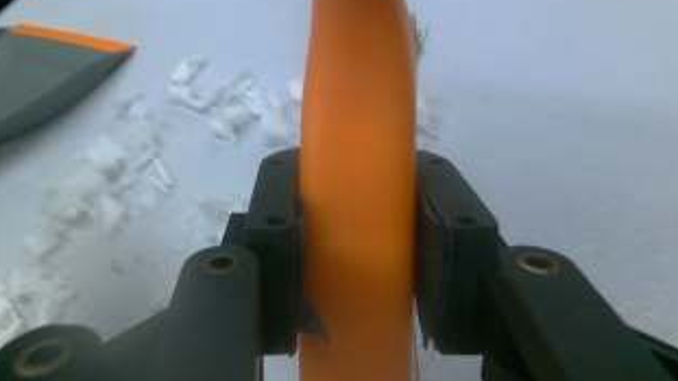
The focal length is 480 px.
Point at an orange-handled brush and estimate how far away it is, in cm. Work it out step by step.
Position in the image: (358, 105)
Edges: (301, 158), (413, 158)
Size in pixels = 413 - 301 = 112 px
True size ≈ 2.0 cm
Depth = focal length * true size / size in pixels = 480 * 2.0 / 112 = 8.6 cm
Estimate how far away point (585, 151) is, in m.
0.227
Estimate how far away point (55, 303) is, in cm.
26.2
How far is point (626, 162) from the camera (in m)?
0.219
